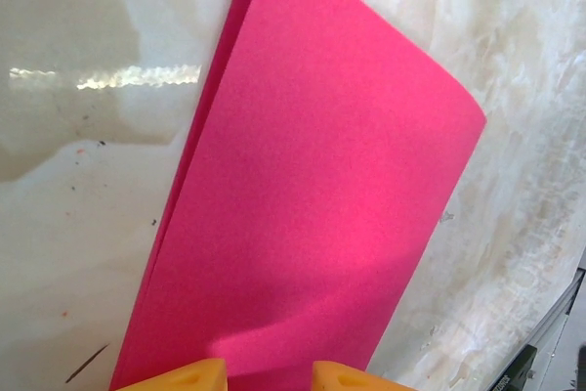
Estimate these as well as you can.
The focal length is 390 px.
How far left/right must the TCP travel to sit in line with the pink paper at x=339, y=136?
18 millimeters to the right
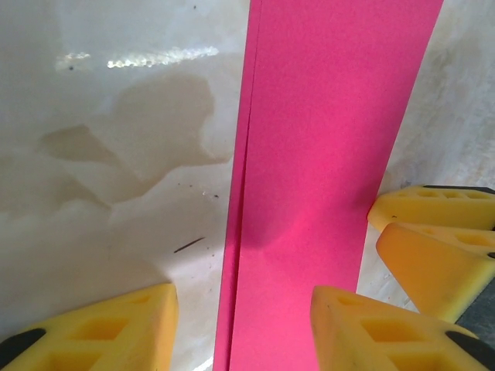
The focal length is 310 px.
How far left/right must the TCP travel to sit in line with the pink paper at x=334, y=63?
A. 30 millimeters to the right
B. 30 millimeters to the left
A
